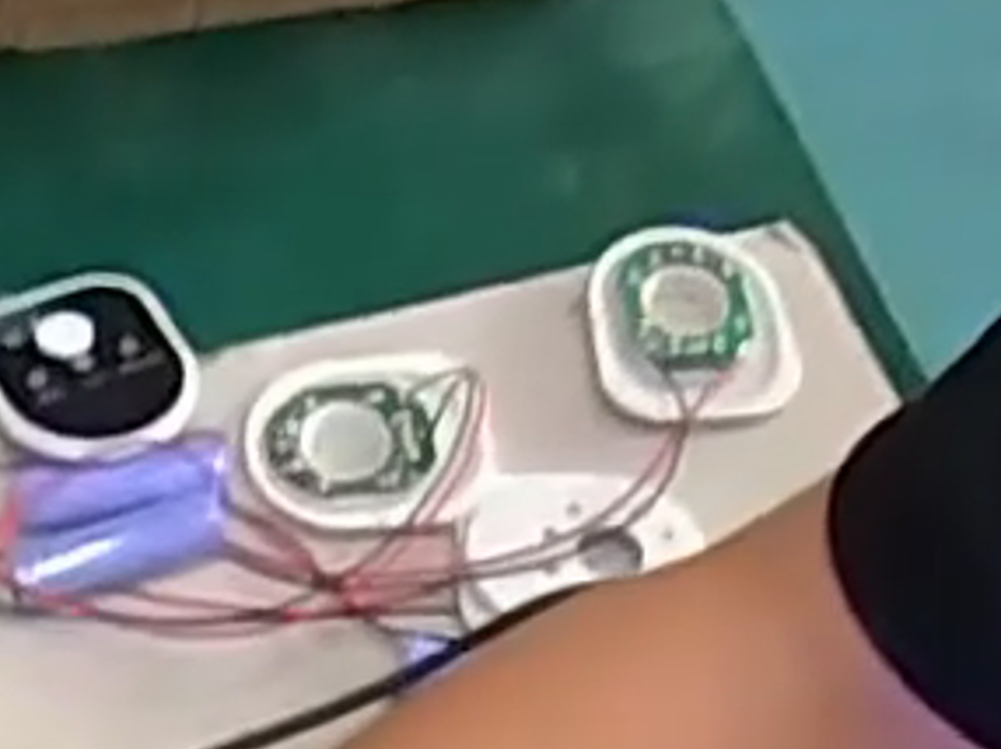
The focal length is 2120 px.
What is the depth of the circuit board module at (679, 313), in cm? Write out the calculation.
Edges: (585, 323), (791, 324)
Actual size ≈ 5.0 cm
Size in pixels = √((791 - 585)² + (324 - 323)²) = 206 px
Depth = focal length × actual size / size in pixels = 2120 × 5.0 / 206 = 51.5 cm
